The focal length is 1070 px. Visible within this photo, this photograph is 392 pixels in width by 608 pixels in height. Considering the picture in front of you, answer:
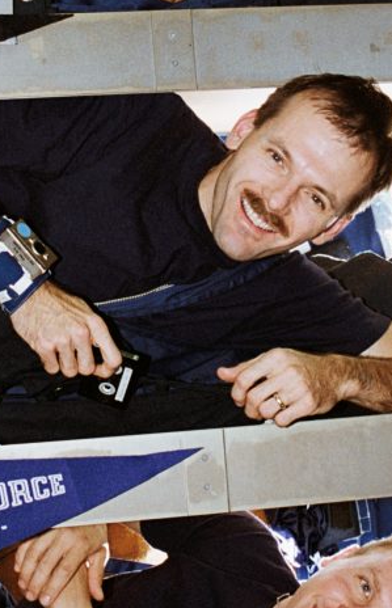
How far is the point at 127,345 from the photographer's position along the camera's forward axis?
99.9 inches

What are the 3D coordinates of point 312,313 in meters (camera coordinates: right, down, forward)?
(0.28, 0.02, 2.59)

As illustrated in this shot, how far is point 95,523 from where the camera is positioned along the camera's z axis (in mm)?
2284

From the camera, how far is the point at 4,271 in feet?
7.62

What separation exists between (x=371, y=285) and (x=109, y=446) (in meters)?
0.86

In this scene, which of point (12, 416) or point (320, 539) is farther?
point (320, 539)

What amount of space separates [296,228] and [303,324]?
25cm

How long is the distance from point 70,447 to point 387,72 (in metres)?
1.08

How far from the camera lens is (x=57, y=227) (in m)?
2.46

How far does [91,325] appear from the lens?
2.36 m

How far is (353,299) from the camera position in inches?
103

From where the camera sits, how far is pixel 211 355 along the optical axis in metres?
2.60

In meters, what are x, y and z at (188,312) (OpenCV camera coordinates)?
(-0.02, 0.02, 2.57)

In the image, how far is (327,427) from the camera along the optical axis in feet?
7.83

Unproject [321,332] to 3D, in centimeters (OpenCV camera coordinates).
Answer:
(30, 7, 259)

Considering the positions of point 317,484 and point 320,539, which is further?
point 320,539

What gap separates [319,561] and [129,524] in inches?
19.7

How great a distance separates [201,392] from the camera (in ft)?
8.26

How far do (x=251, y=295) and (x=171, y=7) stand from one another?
706mm

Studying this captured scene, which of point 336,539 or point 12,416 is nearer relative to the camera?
point 12,416

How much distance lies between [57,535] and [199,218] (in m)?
0.79
